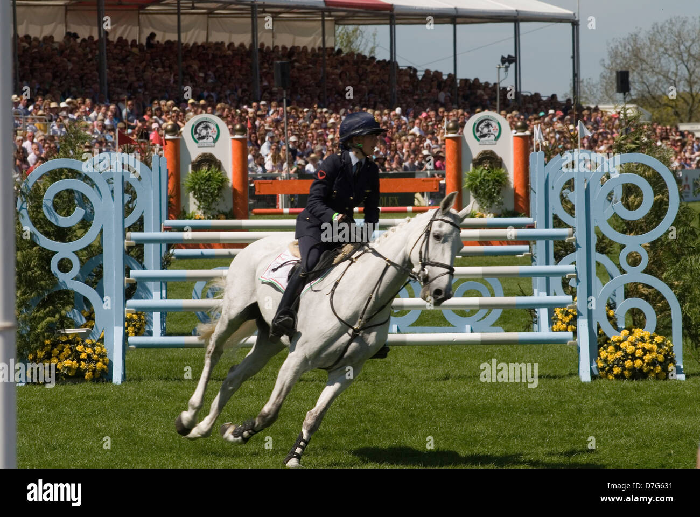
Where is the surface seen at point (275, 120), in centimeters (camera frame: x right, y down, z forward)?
(-231, -427, 2727)

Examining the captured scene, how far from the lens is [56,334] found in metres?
8.51

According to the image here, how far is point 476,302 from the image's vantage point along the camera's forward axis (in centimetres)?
844

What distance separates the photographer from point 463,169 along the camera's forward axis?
20281 mm

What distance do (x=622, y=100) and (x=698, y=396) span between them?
4039 centimetres

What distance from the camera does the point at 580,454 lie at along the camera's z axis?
6078mm

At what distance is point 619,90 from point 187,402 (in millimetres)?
27465

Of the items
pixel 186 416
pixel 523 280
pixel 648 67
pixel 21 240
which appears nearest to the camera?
pixel 186 416

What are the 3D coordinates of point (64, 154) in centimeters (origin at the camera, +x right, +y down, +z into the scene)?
(-325, -119, 1002)

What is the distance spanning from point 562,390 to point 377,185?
10.2 feet

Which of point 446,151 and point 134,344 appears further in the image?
point 446,151

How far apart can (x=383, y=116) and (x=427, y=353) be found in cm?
2267

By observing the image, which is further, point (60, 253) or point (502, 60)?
point (502, 60)

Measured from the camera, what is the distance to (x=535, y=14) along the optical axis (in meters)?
37.7

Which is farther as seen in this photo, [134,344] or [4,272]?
[134,344]

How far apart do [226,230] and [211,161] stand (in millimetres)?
2078

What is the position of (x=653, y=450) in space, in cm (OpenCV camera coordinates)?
(210, 133, 608)

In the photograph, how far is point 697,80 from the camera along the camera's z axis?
54.4 meters

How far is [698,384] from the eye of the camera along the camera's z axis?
8172 mm

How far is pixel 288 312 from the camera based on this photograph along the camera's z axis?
5719 millimetres

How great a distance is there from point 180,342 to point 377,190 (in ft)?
10.8

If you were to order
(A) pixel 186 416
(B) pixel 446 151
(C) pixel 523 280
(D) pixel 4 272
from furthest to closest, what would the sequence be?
(B) pixel 446 151, (C) pixel 523 280, (A) pixel 186 416, (D) pixel 4 272

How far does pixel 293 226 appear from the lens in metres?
10.8
